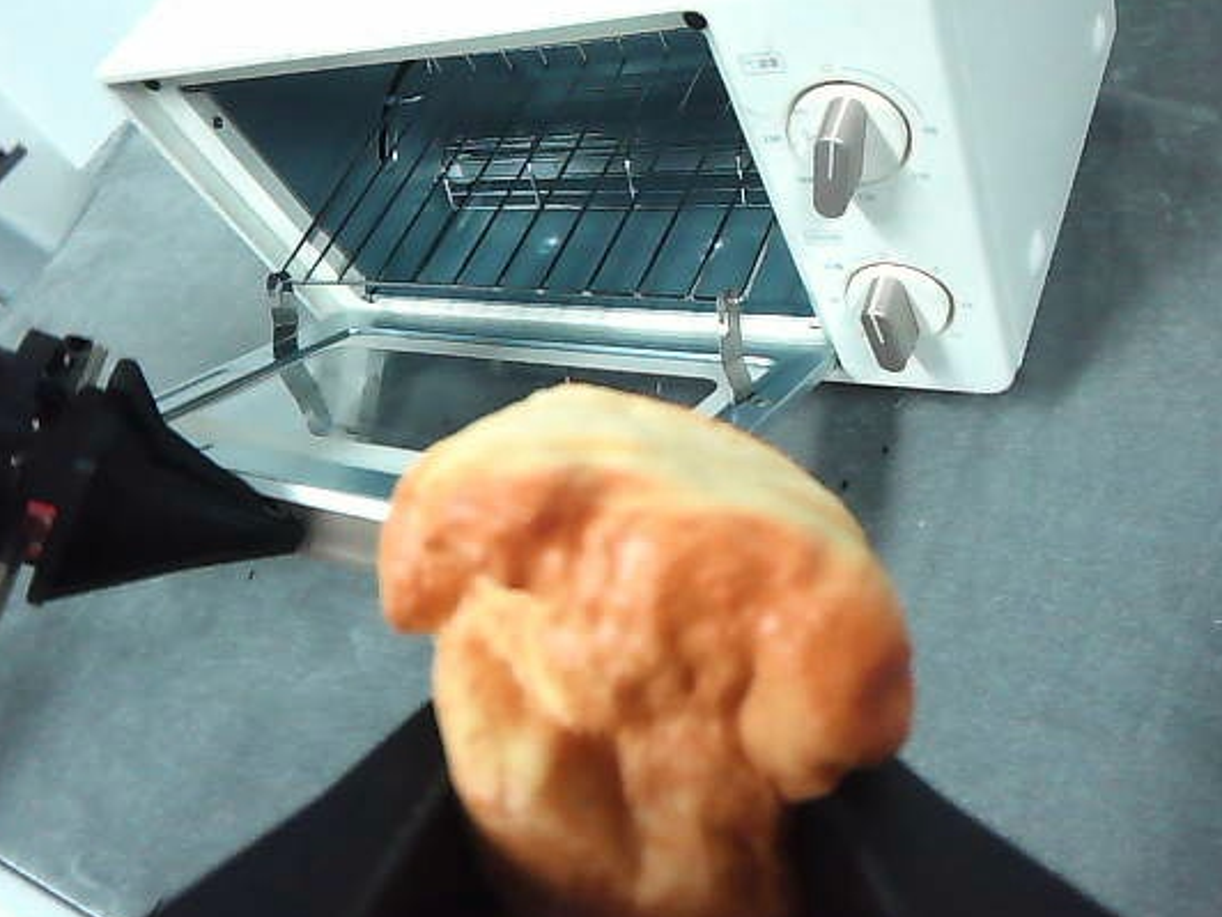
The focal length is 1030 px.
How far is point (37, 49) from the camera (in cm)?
124.0
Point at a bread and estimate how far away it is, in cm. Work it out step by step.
Pixel: (674, 649)
Endpoints: (450, 776), (884, 576)
Span in pixels = √((884 − 450)² + (776 − 576)²) = 478 px
True span ≈ 3.9 cm
Distance = focal length × true span ÷ span in pixels = 1030 × 3.9 ÷ 478 = 8.4 cm
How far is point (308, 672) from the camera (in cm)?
46.9
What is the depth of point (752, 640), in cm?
8.0
